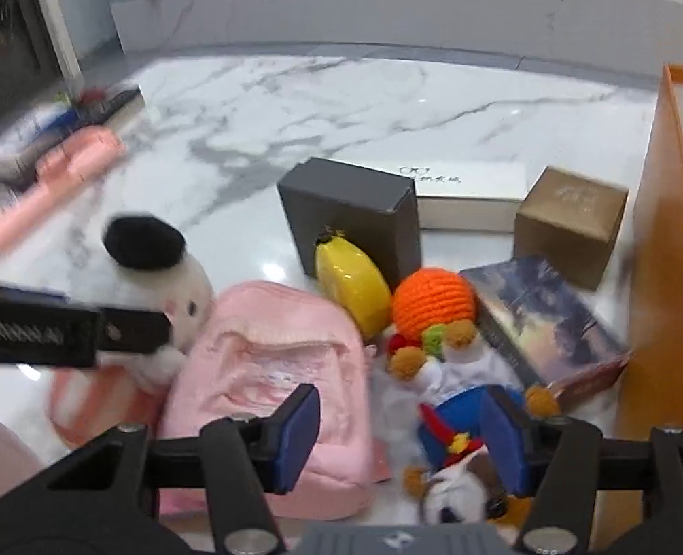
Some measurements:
[INFO] farther from lens, the spot at [516, 136] or the spot at [472, 293]: the spot at [516, 136]
[INFO] the spot at [230, 506] observed depth: 66 millimeters
[INFO] depth of the spot at [391, 77]: 530 millimeters
[INFO] far object the spot at [353, 145] vs the spot at [208, 114]: the spot at [208, 114]
[INFO] real distance the spot at [230, 506] to the spot at [391, 77]: 532 millimeters
[INFO] 3D distance between the spot at [516, 136] and the spot at [472, 293]: 222 millimeters
[INFO] real distance the spot at [353, 145] to the spot at [208, 114]: 199 millimeters
